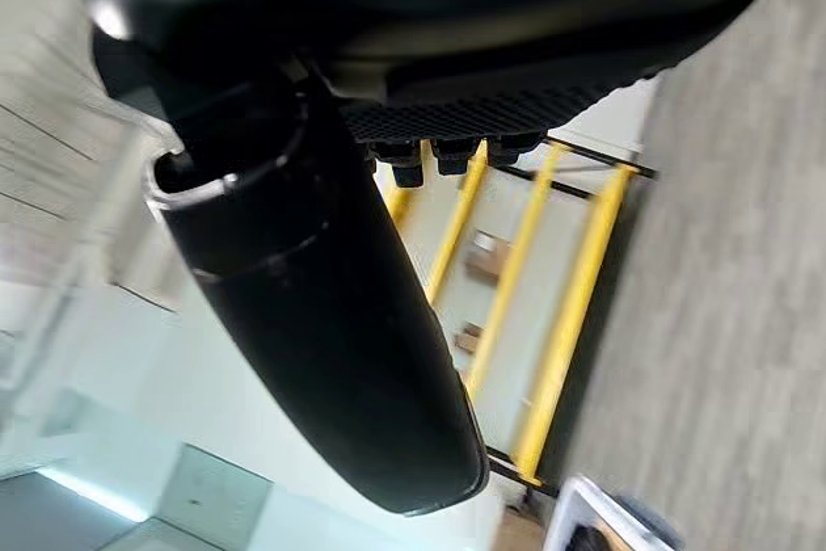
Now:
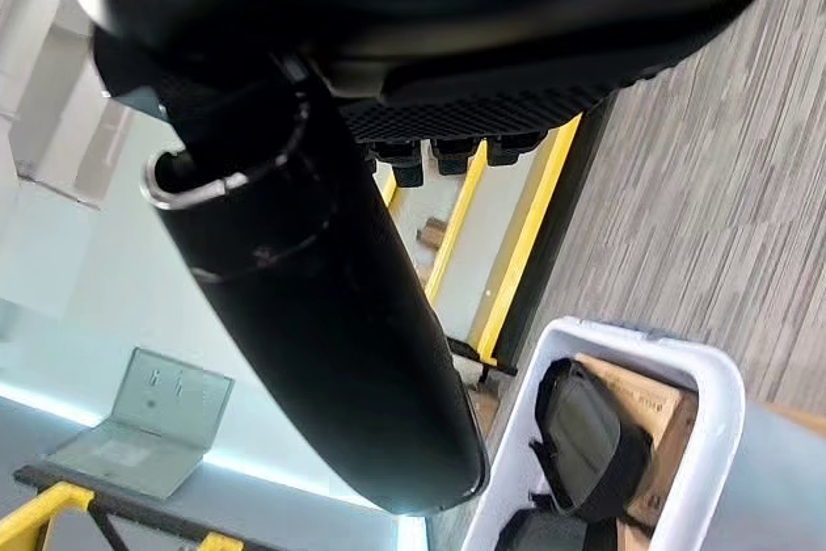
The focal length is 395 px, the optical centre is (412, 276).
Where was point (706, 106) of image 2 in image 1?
[728, 238]
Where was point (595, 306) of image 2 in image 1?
[639, 429]
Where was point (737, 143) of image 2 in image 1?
[760, 280]
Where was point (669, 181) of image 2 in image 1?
[700, 307]
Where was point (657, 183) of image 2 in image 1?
[689, 306]
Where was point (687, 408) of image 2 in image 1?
out of view
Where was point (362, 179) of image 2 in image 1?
on the gripper
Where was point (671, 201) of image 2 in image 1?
[704, 328]
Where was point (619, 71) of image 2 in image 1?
on the gripper
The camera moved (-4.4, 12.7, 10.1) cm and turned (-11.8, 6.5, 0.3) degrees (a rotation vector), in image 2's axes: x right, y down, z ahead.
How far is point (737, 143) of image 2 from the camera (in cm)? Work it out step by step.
Same point in image 1: (760, 280)
Lens distortion: small
Without the rotation = (760, 280) rotated by (11.8, -6.5, -0.3) degrees = (693, 199)
Parallax in y = 199 - 143 = 56 px
Pixels from centre = 199 - 276 = -77 px
Depth = (focal length · move down - pixels from centre · move ahead) / parallax = (395 · 12.7 - (-77) · 10.1) / 56 = (5016.5 - (-777.7)) / 56 = 5794.2 / 56 = 103.5 cm
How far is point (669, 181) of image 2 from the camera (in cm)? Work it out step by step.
Same point in image 1: (700, 307)
Lens distortion: small
Without the rotation = (700, 307) rotated by (11.8, -6.5, -0.3) degrees = (638, 225)
Parallax in y = 225 - 181 = 44 px
Pixels from centre = 225 - 276 = -51 px
Depth = (focal length · move down - pixels from centre · move ahead) / parallax = (395 · 12.7 - (-51) · 10.1) / 44 = (5016.5 - (-515.1)) / 44 = 5531.6 / 44 = 125.7 cm
